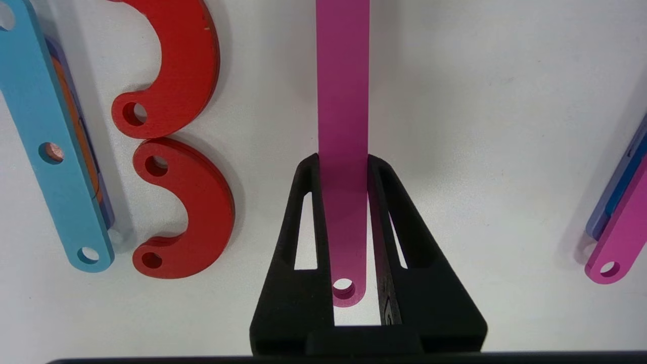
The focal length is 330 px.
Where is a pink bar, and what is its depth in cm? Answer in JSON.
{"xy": [343, 100], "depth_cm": 11.1}
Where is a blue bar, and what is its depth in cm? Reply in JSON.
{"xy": [56, 146], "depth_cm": 13.4}
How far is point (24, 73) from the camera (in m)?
0.12
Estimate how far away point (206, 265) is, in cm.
16.0
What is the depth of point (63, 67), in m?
0.13
